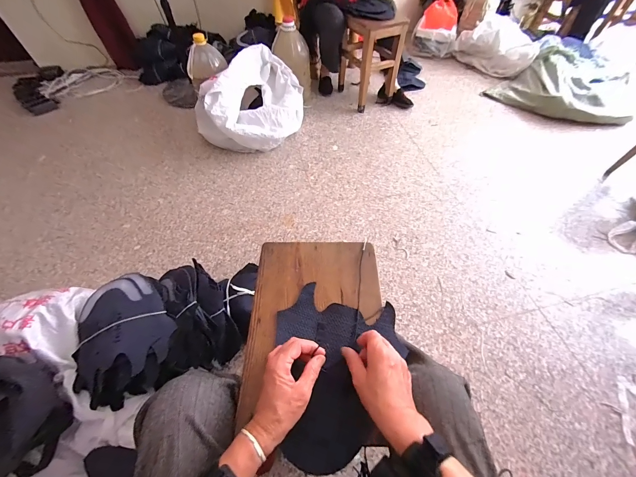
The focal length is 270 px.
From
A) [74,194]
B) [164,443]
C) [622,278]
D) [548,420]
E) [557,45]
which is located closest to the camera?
[164,443]

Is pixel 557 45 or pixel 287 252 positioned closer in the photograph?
pixel 287 252

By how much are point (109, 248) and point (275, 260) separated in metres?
0.848

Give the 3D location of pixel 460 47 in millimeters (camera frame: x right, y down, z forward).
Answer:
(977, -1312, 1859)

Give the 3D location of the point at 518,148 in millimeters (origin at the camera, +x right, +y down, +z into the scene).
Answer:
(1036, -468, 1402)

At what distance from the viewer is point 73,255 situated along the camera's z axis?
98.5 cm

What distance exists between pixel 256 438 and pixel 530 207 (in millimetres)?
1346

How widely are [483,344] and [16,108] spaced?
7.573ft

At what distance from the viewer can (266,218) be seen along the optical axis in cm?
111.8

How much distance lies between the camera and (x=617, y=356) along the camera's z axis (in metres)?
0.796

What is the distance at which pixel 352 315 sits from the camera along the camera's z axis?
0.465 metres

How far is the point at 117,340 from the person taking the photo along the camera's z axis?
0.574m

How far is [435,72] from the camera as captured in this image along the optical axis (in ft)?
5.990

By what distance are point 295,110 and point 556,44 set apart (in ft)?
5.433

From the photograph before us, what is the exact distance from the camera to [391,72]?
146.8cm

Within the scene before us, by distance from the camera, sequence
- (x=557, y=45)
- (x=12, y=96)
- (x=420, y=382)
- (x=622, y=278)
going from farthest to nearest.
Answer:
(x=557, y=45) > (x=12, y=96) > (x=622, y=278) > (x=420, y=382)

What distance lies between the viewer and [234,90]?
4.104 feet

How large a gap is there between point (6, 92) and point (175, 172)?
3.331 ft

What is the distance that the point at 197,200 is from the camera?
3.800 ft

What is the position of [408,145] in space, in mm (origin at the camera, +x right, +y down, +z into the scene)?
(458, -475, 1378)

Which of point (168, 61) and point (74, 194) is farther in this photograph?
point (168, 61)

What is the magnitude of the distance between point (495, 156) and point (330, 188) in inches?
33.17
